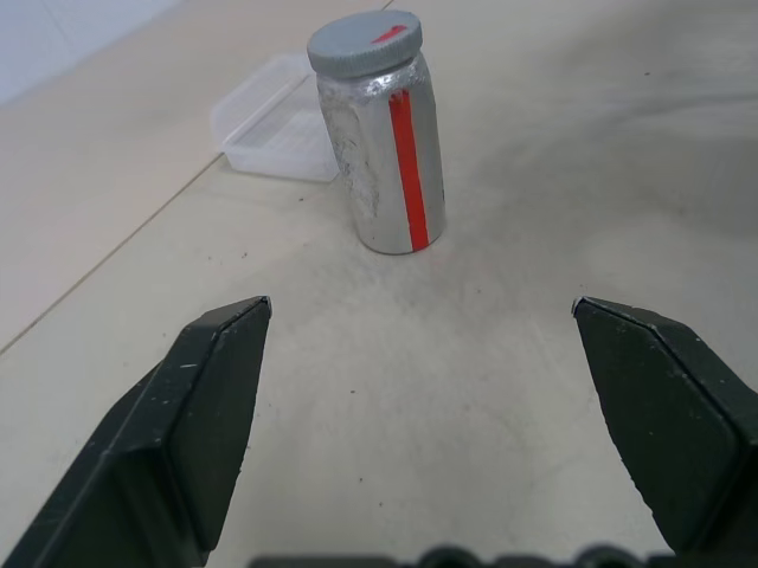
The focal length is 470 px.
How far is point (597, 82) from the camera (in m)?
0.333
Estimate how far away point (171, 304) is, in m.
0.263
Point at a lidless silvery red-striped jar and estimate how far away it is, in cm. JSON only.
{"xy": [367, 59], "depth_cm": 17.6}
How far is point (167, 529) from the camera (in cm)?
6.3
